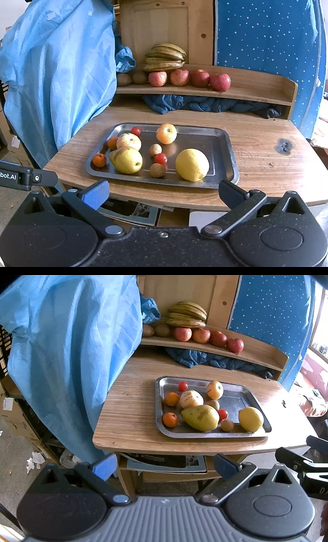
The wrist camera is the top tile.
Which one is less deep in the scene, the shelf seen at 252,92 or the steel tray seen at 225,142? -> steel tray
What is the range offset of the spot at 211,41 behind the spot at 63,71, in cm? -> 15.4
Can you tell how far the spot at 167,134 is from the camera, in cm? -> 38.1
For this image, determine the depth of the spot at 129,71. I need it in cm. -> 59.0
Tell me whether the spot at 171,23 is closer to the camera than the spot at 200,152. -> no
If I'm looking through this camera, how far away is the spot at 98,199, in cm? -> 10.3
